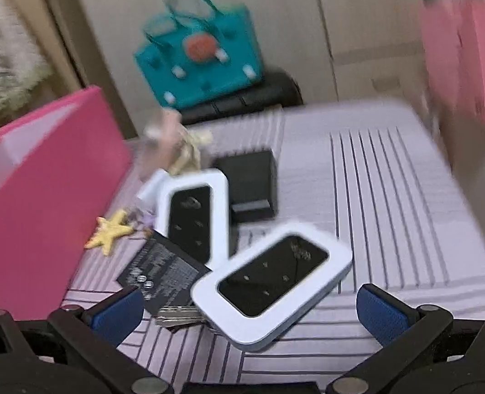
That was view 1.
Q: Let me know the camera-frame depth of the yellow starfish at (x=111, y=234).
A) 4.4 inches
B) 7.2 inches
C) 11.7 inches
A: C
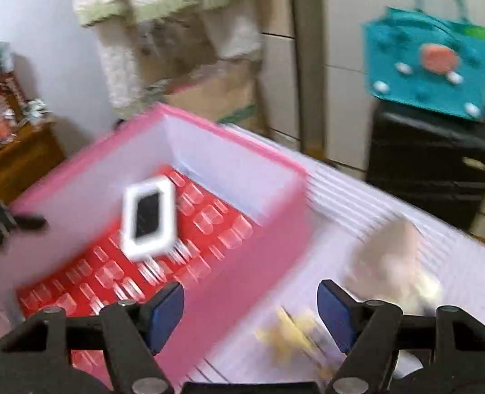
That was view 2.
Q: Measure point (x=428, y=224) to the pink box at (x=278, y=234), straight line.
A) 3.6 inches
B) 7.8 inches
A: B
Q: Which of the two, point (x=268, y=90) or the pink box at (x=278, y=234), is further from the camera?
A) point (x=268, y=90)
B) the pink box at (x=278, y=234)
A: A
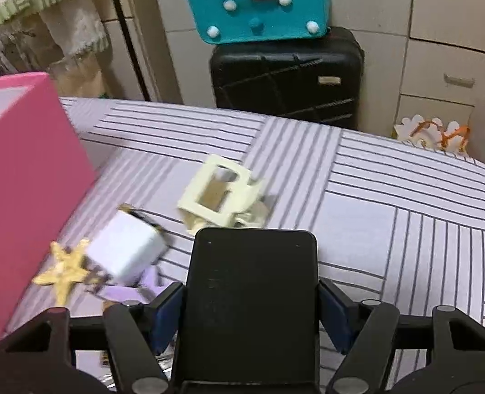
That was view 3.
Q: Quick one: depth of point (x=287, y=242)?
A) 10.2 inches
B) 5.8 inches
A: B
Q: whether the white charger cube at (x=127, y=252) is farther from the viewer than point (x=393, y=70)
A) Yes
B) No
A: B
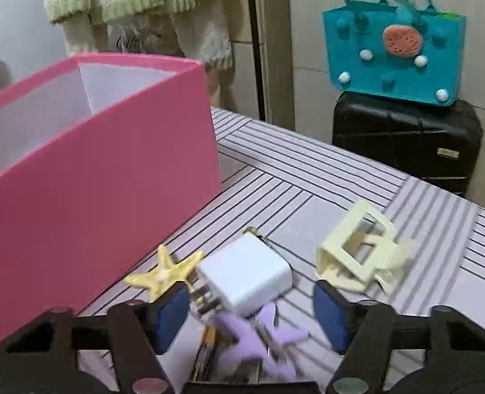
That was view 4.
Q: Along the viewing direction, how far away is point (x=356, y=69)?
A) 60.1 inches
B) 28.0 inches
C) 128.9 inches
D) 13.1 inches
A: B
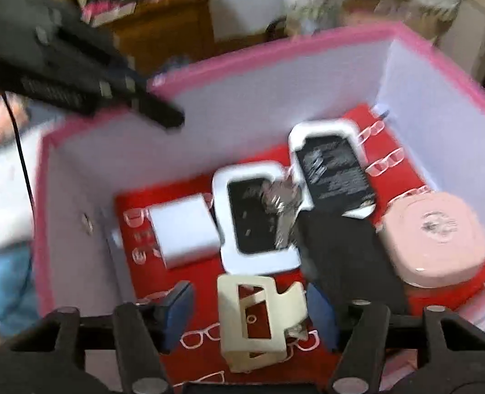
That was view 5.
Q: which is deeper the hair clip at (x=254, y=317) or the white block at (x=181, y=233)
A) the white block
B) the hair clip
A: A
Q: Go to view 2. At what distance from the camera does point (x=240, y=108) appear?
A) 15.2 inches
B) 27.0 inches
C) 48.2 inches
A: C
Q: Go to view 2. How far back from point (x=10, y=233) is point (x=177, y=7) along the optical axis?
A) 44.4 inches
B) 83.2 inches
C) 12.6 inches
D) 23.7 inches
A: D
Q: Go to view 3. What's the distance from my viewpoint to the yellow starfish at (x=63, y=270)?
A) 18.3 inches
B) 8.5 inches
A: B
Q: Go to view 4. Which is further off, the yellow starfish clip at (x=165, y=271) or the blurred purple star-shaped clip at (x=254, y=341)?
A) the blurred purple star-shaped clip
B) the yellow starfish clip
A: B
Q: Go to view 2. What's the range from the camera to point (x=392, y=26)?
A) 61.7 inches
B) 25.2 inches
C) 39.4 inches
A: B
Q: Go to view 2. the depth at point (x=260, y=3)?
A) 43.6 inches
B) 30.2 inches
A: A
